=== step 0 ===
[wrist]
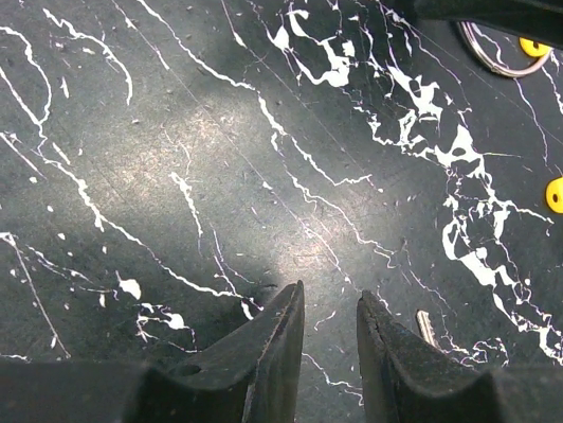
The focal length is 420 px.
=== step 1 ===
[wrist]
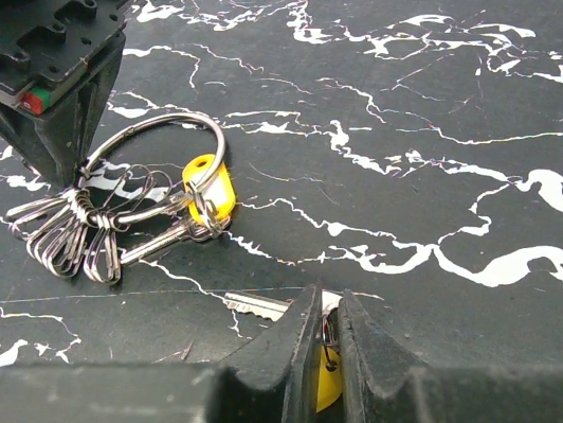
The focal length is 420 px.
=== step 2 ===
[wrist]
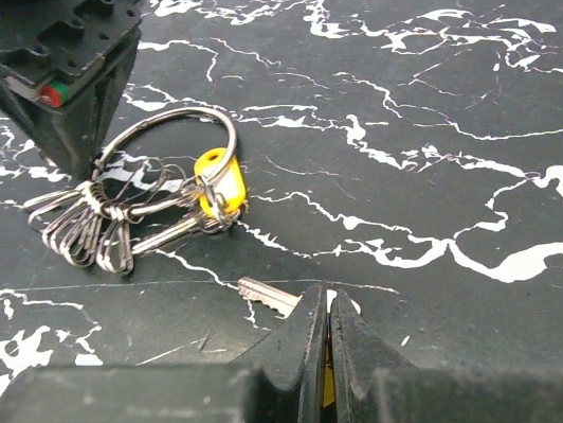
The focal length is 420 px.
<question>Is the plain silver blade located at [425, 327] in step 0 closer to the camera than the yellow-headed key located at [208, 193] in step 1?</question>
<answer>no</answer>
